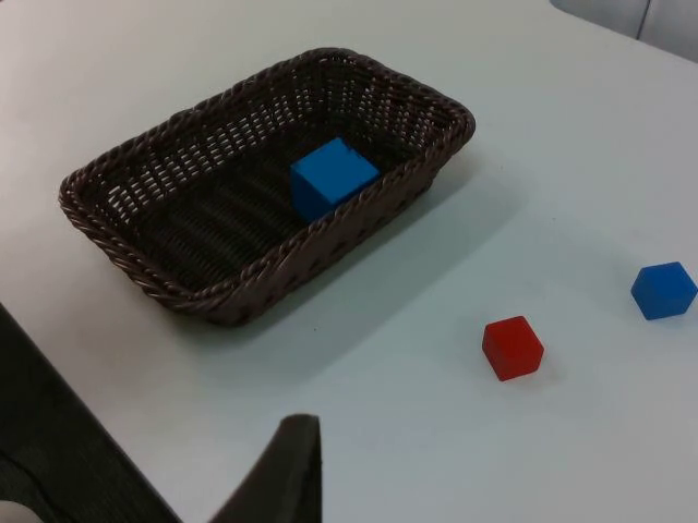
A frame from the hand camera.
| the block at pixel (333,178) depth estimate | 49.6 centimeters |
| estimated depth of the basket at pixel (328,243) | 47.2 centimeters |
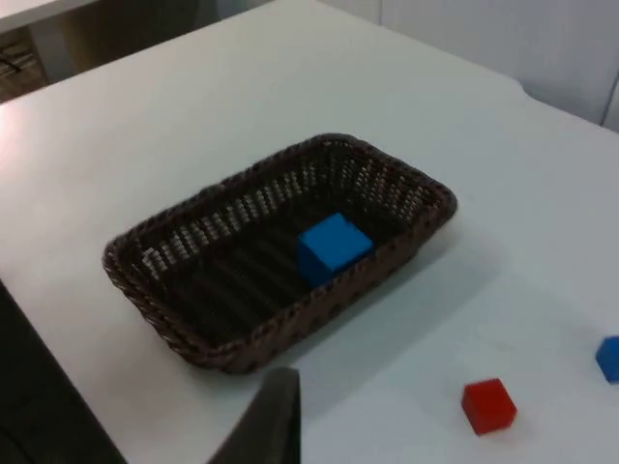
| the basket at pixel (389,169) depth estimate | 59.7 centimeters |
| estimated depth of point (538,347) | 50.6 centimeters |
